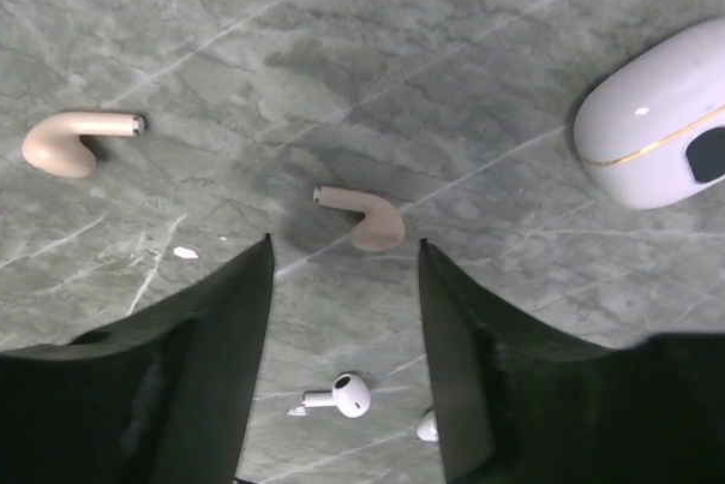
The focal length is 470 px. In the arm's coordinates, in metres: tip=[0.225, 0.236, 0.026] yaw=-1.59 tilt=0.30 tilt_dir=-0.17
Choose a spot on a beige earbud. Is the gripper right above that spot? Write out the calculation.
Beige earbud: pixel (366, 220)
Spot straight below the gripper: (343, 226)
Offset right in the picture ~ 0.008 m
Offset up in the picture ~ 0.003 m
Picture right, in the arm's axes = (cos(yaw), sin(yaw)) = (cos(-1.59), sin(-1.59)) = (-0.019, -1.000)
Picture up, in the arm's axes = (-sin(yaw), cos(yaw)) = (1.000, -0.019)
Move = offset right * picture right + offset up * picture up = 0.008 * (-0.019, -1.000) + 0.003 * (1.000, -0.019) = (0.003, -0.008) m
Goal = tip + move = (0.225, 0.236) + (0.003, -0.008) = (0.228, 0.228) m
Distance to move = sqrt(0.003**2 + (-0.008)**2) = 0.009 m
Lined up (within 0.02 m)? 0.009 < 0.02, so yes
